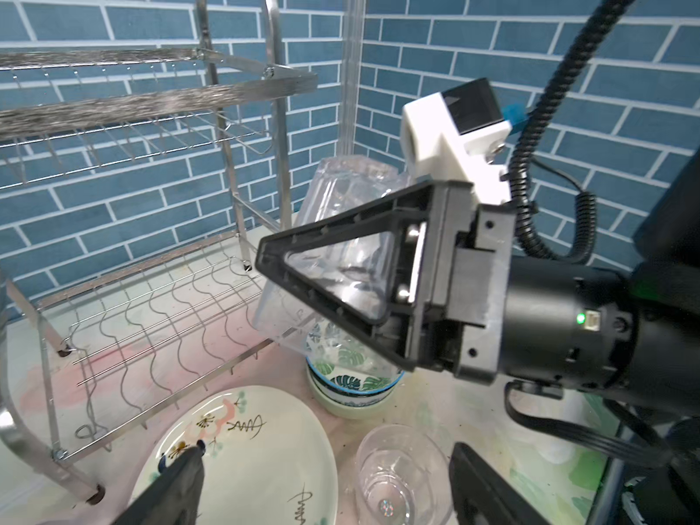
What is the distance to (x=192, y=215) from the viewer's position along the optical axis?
0.618 meters

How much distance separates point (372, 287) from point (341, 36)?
757 millimetres

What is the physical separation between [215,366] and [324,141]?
589 mm

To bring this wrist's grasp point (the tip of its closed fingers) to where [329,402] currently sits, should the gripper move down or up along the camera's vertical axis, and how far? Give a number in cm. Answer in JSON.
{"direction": "down", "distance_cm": 9.3}

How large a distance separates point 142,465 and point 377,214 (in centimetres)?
38.4

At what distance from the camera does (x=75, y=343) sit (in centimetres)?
41.2

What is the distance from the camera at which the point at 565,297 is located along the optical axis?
11.8 cm

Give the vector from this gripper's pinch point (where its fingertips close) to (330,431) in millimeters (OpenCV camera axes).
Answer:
(-16, 137, 261)

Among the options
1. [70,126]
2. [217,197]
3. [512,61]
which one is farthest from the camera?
[217,197]

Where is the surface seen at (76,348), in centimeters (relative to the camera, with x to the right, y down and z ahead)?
(-41.7, 12.1, 40.5)

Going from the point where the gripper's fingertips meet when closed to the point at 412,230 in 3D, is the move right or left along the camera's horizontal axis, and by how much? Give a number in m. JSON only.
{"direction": "right", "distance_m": 0.032}

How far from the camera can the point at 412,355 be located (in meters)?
0.106

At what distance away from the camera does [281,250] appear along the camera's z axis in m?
0.123

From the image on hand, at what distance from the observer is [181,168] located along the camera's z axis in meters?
0.564

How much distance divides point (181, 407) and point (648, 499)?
0.521 m

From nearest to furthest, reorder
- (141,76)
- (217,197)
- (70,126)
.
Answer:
(70,126) → (141,76) → (217,197)

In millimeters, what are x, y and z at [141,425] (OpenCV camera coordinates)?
(-260, 190, 332)

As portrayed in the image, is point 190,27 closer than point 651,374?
No

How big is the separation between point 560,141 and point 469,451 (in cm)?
58.4

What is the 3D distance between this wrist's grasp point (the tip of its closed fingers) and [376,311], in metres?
0.053

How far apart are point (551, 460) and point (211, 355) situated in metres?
0.461

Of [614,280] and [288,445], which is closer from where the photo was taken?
[614,280]

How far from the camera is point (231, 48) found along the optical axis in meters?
0.555

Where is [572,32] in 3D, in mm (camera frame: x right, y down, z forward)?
(313, -303, 479)

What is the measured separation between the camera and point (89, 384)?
14.39 inches

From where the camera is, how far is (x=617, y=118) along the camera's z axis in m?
0.477

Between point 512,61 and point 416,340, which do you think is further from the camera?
point 512,61
